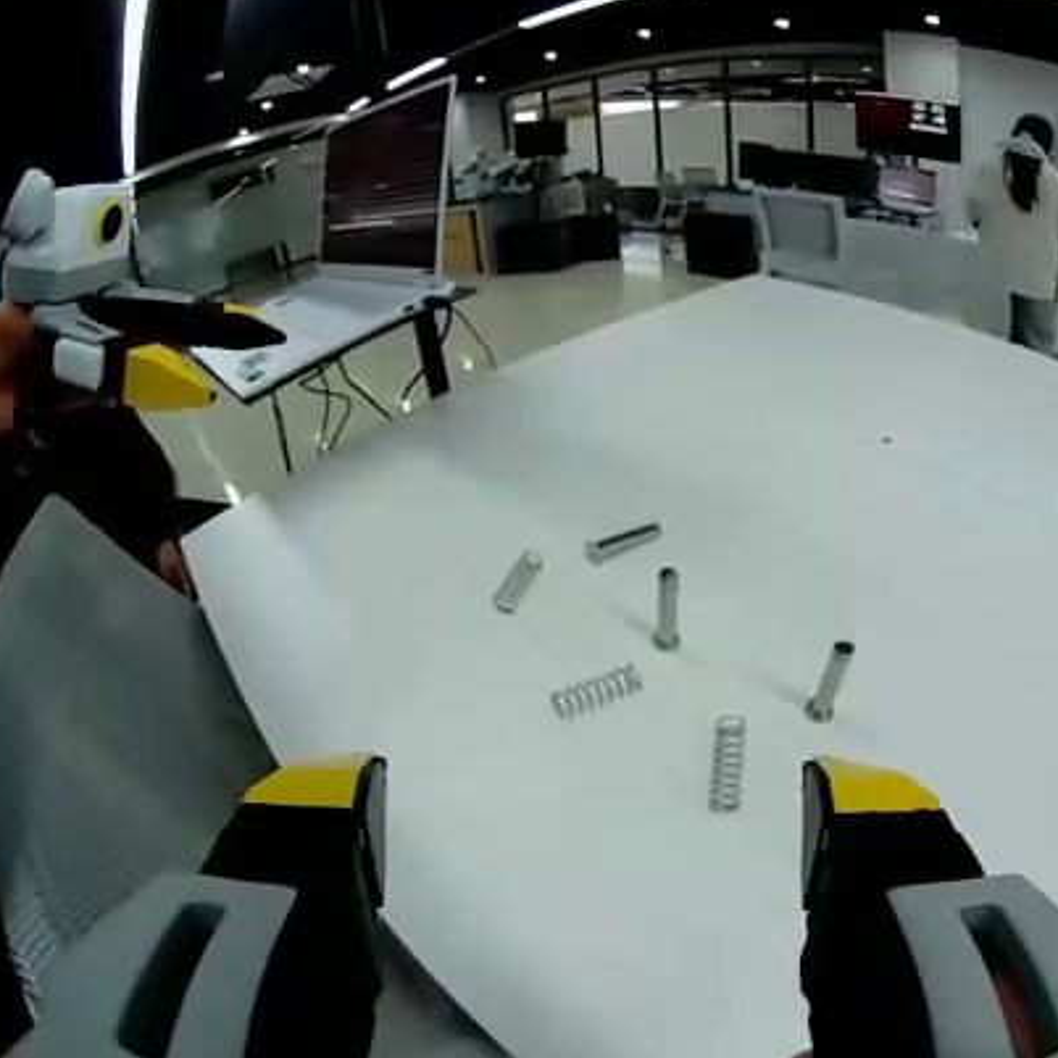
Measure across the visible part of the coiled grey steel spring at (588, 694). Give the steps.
Actual size ≈ 5.3 cm
Endpoints: (553, 708), (637, 677)
Size in the image = √((637 − 553)² + (708 − 677)²) = 90 px
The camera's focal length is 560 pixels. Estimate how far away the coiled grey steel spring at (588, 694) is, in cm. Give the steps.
Distance from the camera = focal length × actual size / size in the image = 560 × 5.3 / 90 = 33.0 cm
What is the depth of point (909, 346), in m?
0.75
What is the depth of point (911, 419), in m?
0.55
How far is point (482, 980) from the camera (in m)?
0.18
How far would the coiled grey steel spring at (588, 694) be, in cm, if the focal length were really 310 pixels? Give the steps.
Distance from the camera = focal length × actual size / size in the image = 310 × 5.3 / 90 = 18.3 cm
